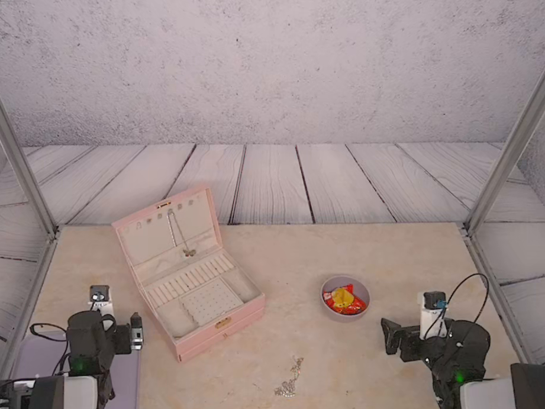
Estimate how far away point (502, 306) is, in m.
1.12
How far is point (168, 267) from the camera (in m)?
1.03
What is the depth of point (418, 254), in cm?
118.4
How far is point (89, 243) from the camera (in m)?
1.23
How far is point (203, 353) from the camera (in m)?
0.98
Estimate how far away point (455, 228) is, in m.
1.24
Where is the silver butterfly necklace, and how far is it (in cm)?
(171, 214), 97.8 cm
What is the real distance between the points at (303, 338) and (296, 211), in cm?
38.9
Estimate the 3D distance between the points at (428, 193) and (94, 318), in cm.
91.2
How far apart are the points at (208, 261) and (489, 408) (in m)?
0.64
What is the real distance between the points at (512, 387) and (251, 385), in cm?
50.9
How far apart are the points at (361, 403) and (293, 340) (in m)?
0.20
